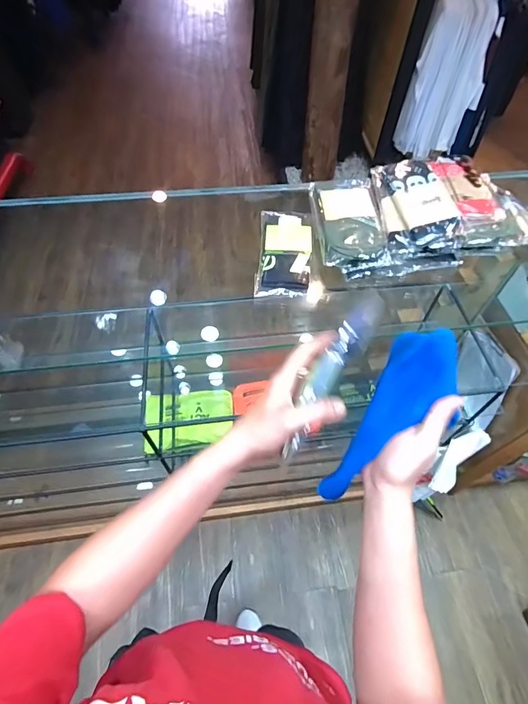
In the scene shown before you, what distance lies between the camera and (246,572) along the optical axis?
55.36 inches

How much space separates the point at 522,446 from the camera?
117.0cm

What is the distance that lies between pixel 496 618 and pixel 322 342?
5.035ft

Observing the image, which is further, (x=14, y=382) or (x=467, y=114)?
(x=467, y=114)

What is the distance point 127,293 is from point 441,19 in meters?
2.120

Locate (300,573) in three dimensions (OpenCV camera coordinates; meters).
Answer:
(0.132, 0.807, 1.385)

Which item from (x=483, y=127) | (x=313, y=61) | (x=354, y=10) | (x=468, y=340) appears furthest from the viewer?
(x=483, y=127)

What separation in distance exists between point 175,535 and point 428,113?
2582 millimetres

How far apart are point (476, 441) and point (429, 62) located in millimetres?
2003

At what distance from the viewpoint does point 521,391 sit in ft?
3.726

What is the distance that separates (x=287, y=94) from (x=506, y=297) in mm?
1950

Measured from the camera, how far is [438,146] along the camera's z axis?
232.2 cm

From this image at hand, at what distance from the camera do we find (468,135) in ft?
7.467

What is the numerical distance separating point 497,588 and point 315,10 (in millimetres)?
2730

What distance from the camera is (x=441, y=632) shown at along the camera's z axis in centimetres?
130.0

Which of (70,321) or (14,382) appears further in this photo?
(70,321)

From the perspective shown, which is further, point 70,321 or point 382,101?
point 382,101

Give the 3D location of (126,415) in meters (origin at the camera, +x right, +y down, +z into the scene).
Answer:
(-0.564, 0.260, 1.563)

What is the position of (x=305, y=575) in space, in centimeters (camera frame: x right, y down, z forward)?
(15.1, 81.0, 137.7)

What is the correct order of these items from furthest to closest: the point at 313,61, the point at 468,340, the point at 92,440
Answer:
the point at 313,61 > the point at 92,440 > the point at 468,340

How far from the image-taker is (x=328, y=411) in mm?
375

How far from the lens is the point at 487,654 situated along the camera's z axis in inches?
50.18

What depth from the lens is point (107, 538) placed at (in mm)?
386
